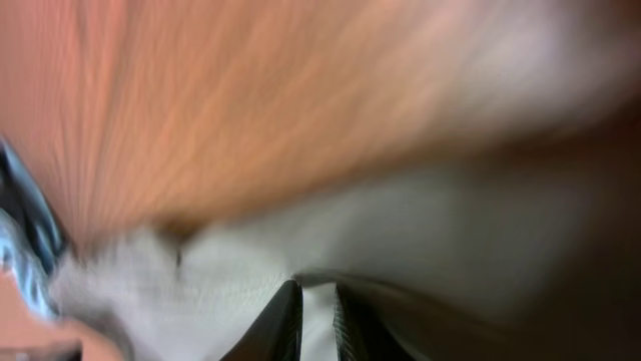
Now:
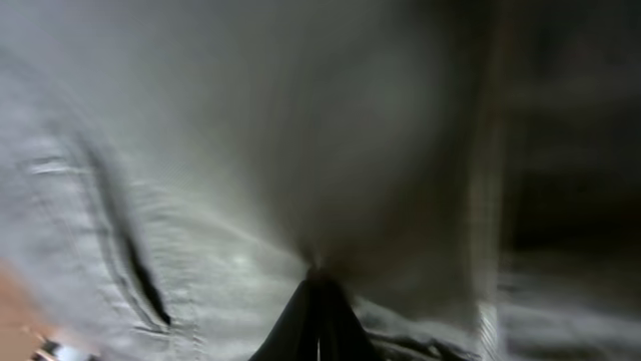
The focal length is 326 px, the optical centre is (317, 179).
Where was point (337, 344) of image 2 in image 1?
on the gripper
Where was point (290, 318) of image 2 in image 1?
on the gripper
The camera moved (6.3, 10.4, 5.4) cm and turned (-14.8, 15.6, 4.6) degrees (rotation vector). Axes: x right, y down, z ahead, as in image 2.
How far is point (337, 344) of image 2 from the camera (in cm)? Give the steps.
Match in image 1: it moves with the camera, so can't triangulate
Estimated depth ≈ 5.8 cm
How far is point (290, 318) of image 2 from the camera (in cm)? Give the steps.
Match in image 1: it moves with the camera, so can't triangulate
Estimated depth ≈ 6.9 cm
